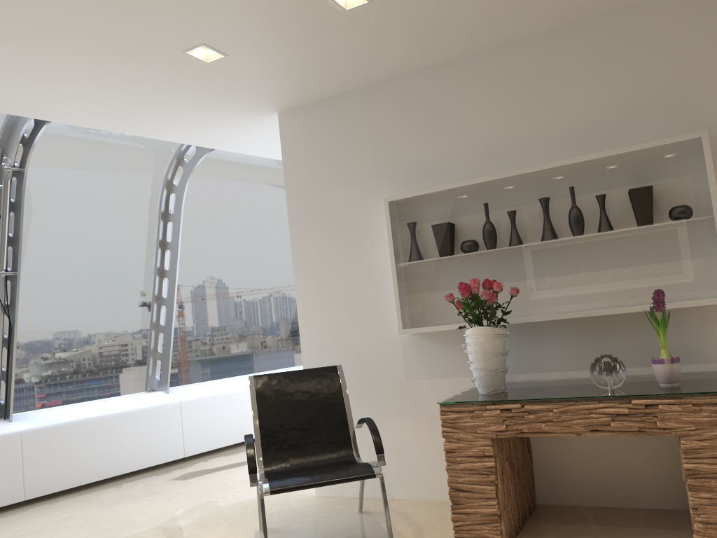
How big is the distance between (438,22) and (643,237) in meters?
1.69

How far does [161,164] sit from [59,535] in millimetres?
3525

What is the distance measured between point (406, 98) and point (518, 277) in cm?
149

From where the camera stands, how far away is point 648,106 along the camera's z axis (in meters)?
3.58

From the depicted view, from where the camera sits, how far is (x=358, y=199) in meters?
4.46

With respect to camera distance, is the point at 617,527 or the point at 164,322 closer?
the point at 617,527

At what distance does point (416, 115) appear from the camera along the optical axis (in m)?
4.26

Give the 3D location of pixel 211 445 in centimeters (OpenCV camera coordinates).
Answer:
(-156, 188, 659)

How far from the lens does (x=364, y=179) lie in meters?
4.44

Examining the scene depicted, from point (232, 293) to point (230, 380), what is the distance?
101cm

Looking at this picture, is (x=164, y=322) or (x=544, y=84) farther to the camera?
(x=164, y=322)

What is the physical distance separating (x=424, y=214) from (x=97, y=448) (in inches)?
151

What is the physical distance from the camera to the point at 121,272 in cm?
627

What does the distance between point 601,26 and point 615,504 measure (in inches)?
111

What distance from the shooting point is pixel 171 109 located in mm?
4507

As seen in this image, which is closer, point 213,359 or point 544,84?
point 544,84

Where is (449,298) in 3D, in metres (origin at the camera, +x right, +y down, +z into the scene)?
(0.51, 0.16, 3.52)

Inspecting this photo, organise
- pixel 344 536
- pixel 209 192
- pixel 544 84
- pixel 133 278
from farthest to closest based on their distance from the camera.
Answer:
1. pixel 209 192
2. pixel 133 278
3. pixel 544 84
4. pixel 344 536

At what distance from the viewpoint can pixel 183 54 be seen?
3664 mm

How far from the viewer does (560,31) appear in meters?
3.83

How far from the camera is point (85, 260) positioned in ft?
19.6

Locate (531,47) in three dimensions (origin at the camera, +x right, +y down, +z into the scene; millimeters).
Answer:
(1087, -1391, 3909)

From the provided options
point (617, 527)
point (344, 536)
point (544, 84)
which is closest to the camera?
point (617, 527)
